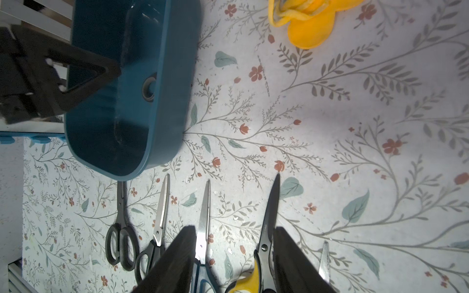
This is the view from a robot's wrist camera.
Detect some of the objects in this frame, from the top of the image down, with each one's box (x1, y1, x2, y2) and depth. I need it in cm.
- yellow object: [268, 0, 363, 49], 15.8 cm
- blue plastic bin: [65, 0, 201, 181], 26.3 cm
- scissors: [134, 174, 170, 283], 24.4 cm
- scissors: [225, 174, 280, 293], 18.0 cm
- scissors: [191, 180, 220, 293], 21.1 cm
- scissors: [105, 181, 139, 271], 26.8 cm
- scissors: [318, 241, 330, 284], 16.5 cm

